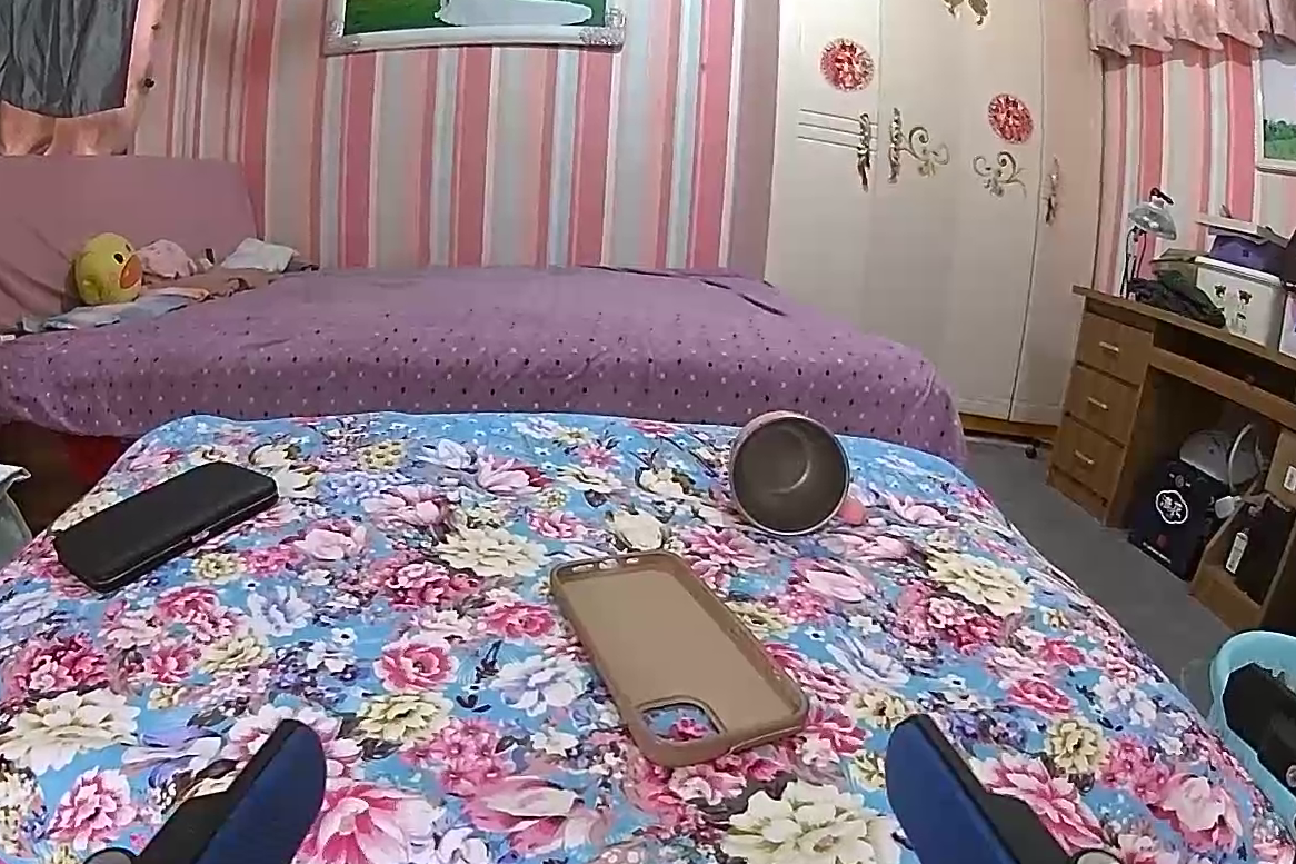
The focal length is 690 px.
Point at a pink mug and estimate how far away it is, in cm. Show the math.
Position in the image: (788, 489)
Opposite edges: (734, 449), (843, 500)
Span in the image = sqrt((843 - 734)^2 + (500 - 449)^2) = 120 px
Physical span: about 8.0 cm
Depth = focal length * physical span / span in the image = 690 * 8.0 / 120 = 46.0 cm
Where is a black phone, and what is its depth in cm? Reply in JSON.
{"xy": [166, 523], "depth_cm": 36.9}
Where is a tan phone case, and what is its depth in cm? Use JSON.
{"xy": [675, 656], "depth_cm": 30.9}
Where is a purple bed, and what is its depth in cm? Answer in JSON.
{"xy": [469, 350], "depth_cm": 108.4}
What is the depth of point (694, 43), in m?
2.43
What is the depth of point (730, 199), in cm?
275.1
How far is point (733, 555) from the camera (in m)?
0.40
